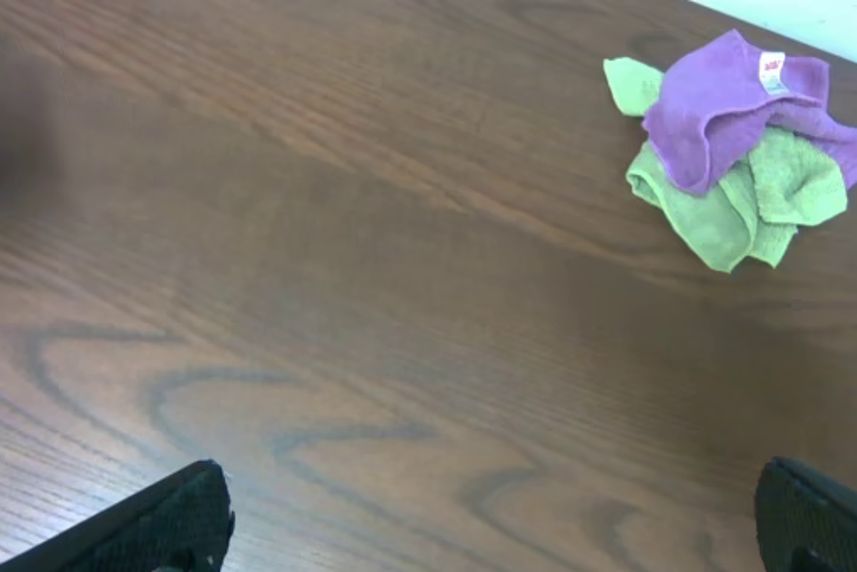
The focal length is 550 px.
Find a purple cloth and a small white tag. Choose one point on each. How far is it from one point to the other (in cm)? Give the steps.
Purple cloth: pixel (715, 110), depth ≈ 42.9 cm
Small white tag: pixel (770, 61), depth ≈ 43.9 cm
Offset in the image plane ≈ 6.6 cm
Depth offset = 43.9 − 42.9 = 1.0 cm
Distance = √(offset in the image plane² + depth offset²) = √(6.6² + 1.0²) = 6.7 cm
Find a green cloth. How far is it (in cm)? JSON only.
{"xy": [782, 190], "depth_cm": 47.0}
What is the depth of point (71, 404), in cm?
37.1
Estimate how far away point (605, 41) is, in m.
0.555
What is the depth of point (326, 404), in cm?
39.4
